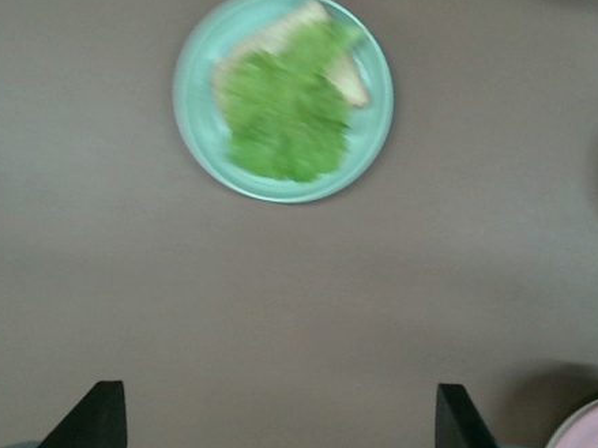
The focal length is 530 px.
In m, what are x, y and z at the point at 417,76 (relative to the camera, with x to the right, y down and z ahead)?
(0.117, -0.145, 0.513)

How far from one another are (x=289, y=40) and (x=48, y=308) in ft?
1.133

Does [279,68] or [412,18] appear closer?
[279,68]

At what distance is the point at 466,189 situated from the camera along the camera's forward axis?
516 millimetres

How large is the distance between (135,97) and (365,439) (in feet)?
1.325

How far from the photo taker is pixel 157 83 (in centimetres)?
51.4

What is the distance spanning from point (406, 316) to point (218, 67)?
0.301m

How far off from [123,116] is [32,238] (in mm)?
148

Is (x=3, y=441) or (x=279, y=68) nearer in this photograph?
(x=279, y=68)

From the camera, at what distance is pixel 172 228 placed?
517 millimetres

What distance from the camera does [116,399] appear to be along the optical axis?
145 millimetres

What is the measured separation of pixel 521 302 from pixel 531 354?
0.053m

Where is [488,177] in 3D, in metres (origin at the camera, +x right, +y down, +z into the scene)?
(0.187, -0.046, 0.515)

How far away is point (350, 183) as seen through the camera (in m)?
0.515

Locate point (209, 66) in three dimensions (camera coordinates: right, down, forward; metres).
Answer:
(-0.085, -0.151, 0.502)

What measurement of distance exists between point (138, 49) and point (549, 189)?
42.7 centimetres

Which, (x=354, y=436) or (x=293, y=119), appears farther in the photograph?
(x=354, y=436)

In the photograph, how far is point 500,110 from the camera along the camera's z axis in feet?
1.686

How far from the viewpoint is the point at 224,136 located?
0.505 m

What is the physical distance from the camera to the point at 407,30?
512 mm

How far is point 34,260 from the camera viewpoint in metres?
0.517
